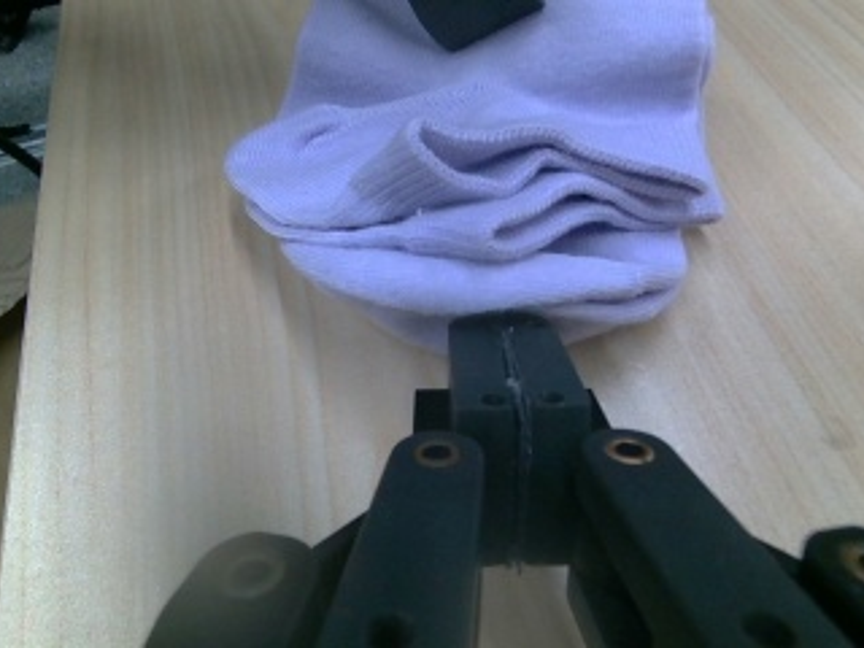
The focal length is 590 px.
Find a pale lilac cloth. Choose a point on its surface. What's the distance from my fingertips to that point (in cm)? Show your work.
Where the fingertips would meet: at (490, 368), depth ≈ 11.2 cm
Pale lilac cloth: at (471, 182), depth ≈ 9.1 cm
Ahead = object depth - fingertip depth = 9.1 - 11.2 = -2.1 cm
Right of the fingertips ≈ -0.5 cm
Down from the fingertips ≈ -3.0 cm
Total distance = √(ahead² + right² + down²) = √((-2.1)² + (-0.5)² + (-3.0)²) = 3.7 cm
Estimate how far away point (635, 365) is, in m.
0.115
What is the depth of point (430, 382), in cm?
11.5
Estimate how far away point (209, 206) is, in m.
0.142
